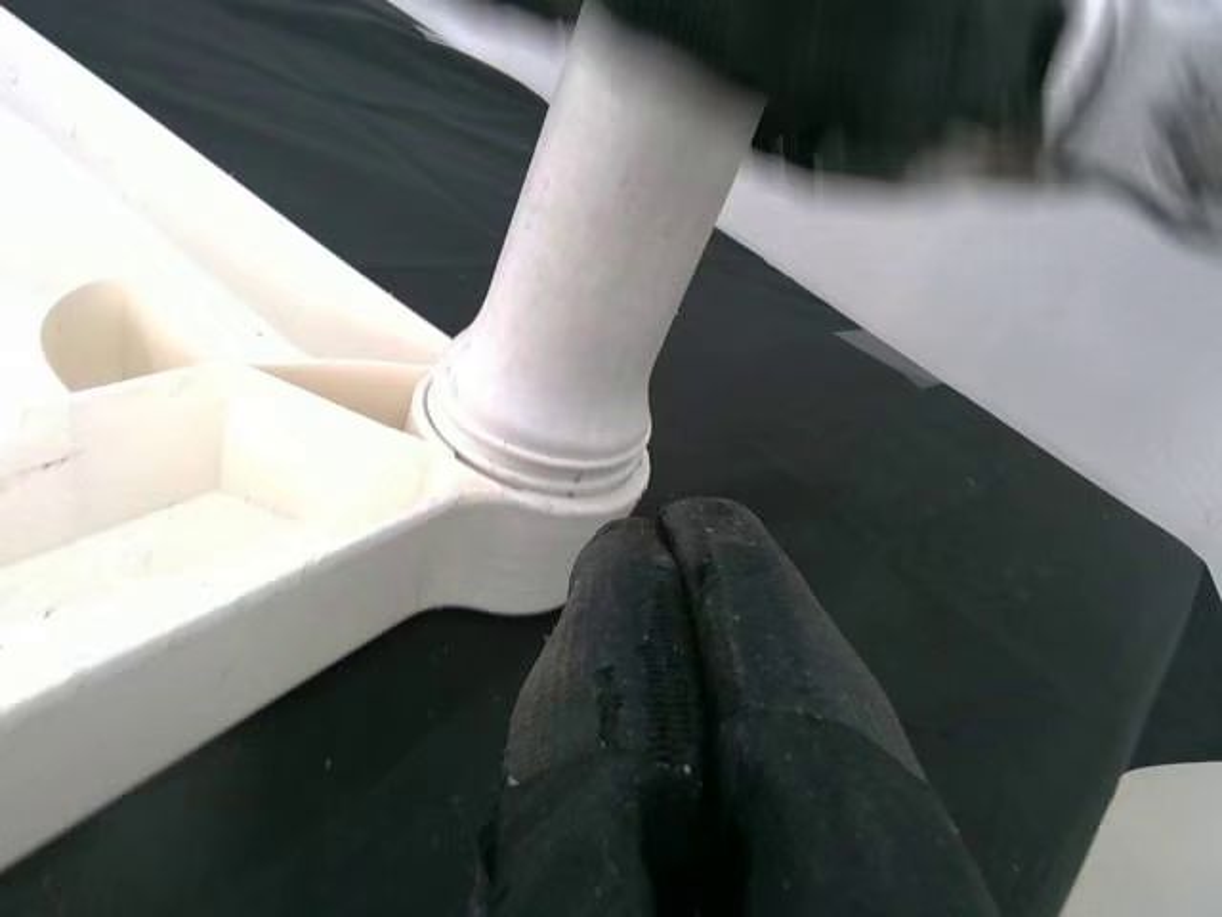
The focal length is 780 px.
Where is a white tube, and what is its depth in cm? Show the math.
Position in the image: (537, 396)
Edges: (512, 228), (681, 299)
Size in the image = sqrt((681 - 512)^2 + (299 - 228)^2) = 183 px
Actual size ≈ 4.3 cm
Distance = focal length * actual size / size in the image = 780 * 4.3 / 183 = 18.3 cm
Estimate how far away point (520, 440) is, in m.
0.193
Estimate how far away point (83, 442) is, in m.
0.171
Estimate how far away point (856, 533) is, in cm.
32.8
